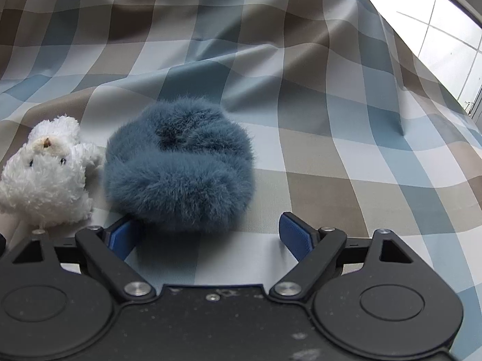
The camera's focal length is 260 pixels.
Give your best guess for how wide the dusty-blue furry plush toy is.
9.2 cm.
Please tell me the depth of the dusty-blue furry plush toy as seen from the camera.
13.1 cm.
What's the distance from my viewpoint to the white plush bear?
11.8 cm.
